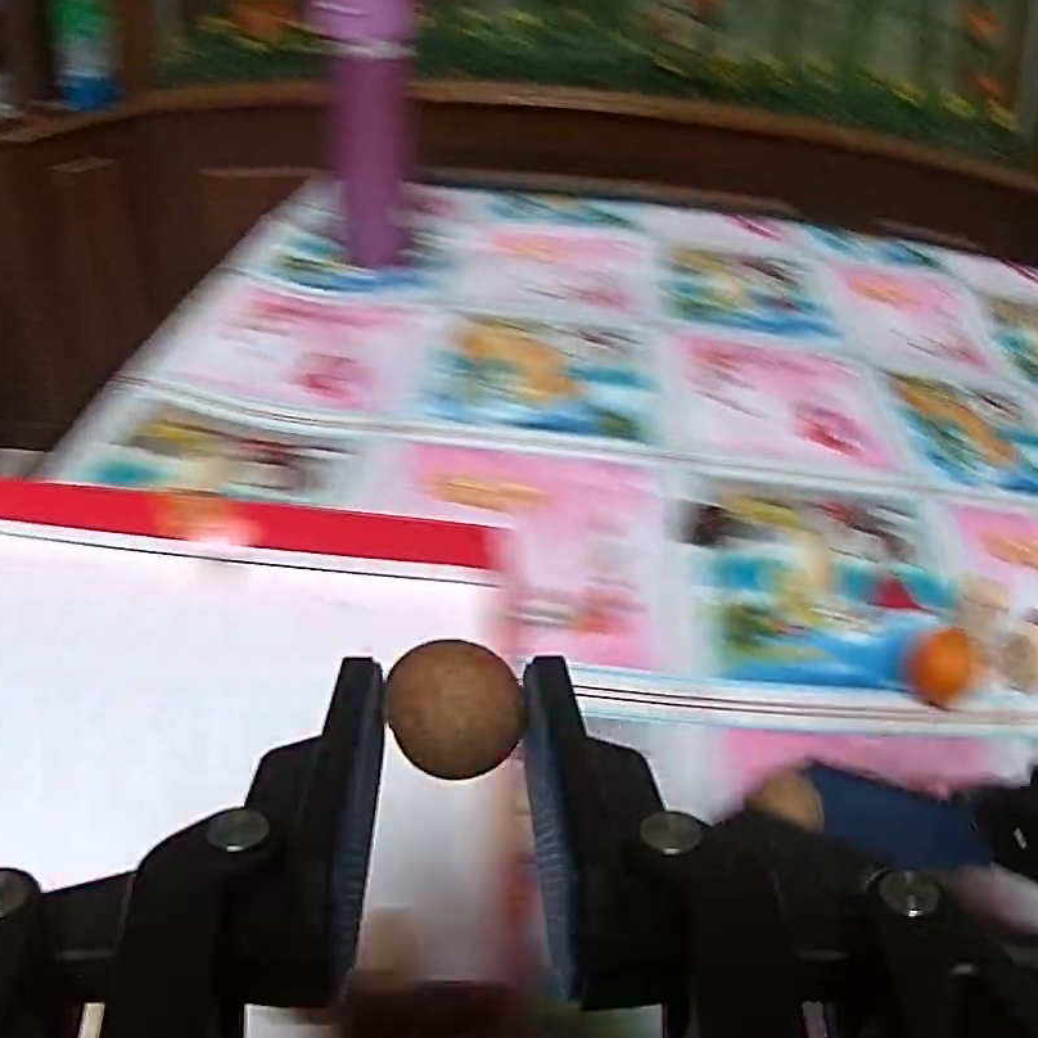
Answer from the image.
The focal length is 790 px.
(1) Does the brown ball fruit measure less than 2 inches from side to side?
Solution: yes
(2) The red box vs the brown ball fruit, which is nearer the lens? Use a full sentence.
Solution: In the comparison between the red box and the brown ball fruit, the closer to the camera is the brown ball fruit.
